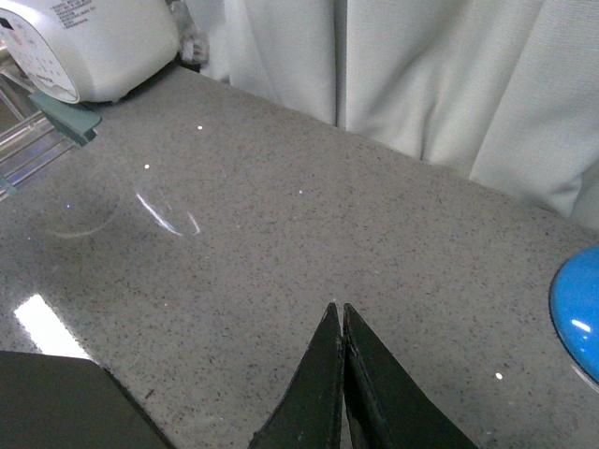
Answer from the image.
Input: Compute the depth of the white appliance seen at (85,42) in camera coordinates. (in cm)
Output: 46.8 cm
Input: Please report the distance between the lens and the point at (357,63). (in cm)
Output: 36.5 cm
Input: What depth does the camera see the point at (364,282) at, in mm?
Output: 326 mm
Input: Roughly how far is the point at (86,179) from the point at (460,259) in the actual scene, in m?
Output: 0.439 m
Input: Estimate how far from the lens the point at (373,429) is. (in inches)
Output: 2.7 in
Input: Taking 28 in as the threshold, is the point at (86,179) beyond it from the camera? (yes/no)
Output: No
